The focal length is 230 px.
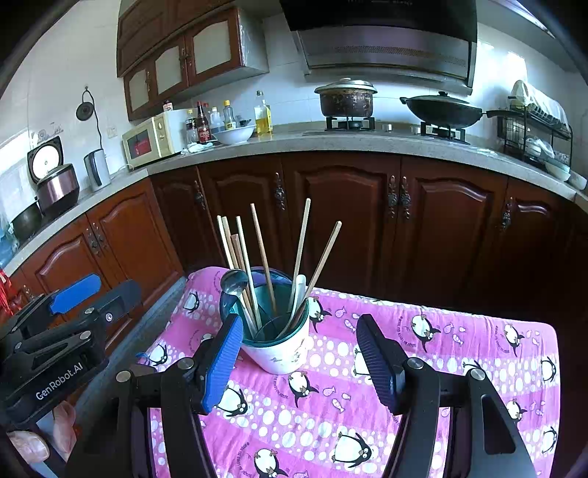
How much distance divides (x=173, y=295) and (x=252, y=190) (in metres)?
0.887

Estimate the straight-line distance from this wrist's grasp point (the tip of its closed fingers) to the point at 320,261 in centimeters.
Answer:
14.9

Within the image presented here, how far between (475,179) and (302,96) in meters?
0.959

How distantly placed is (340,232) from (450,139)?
1.861 feet

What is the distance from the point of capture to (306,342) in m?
0.309

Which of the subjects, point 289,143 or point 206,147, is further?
point 206,147

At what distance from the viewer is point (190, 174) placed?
0.869 metres

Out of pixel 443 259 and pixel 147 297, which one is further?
pixel 147 297

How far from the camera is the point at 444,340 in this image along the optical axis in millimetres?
295

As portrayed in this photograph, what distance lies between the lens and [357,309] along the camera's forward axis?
1.197ft

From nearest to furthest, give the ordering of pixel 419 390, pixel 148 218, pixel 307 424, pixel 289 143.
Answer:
pixel 419 390 → pixel 307 424 → pixel 289 143 → pixel 148 218

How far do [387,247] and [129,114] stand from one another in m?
1.868

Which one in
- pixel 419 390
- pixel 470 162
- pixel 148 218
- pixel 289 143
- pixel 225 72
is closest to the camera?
pixel 419 390

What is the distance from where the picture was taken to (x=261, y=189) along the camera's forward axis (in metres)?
0.814

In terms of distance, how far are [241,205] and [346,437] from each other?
0.856 metres

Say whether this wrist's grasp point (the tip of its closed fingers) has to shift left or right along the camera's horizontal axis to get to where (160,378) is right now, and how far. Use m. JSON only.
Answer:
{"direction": "left", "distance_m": 0.058}

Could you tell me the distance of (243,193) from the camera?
848mm

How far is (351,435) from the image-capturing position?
23.4 centimetres

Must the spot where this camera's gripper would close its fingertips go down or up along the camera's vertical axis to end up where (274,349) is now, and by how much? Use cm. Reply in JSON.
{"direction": "down", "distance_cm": 7.0}

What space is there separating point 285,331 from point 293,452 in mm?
177

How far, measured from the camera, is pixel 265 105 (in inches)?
36.47

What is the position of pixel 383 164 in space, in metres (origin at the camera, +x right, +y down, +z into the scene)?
(0.264, -0.294, 0.610)

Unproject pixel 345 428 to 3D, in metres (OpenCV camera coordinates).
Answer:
(0.067, 0.228, 0.245)

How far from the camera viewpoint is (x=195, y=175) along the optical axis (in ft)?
2.839

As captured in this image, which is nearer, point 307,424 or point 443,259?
point 307,424

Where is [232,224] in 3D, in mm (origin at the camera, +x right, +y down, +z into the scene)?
(-282, -165, 968)

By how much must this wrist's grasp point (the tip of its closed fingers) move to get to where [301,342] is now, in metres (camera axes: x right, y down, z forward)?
(0.006, 0.070, 0.160)
